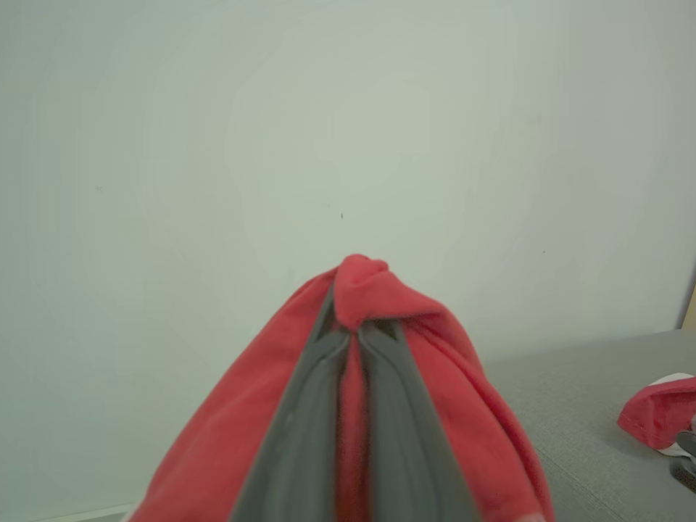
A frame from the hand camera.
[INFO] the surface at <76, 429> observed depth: 54 centimeters
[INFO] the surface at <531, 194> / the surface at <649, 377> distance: 44 centimeters
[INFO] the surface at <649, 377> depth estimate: 64 centimeters
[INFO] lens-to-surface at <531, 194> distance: 80 centimeters
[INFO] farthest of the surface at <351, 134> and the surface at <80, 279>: the surface at <351, 134>
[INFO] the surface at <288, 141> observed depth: 57 centimeters
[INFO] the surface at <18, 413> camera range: 50 centimeters
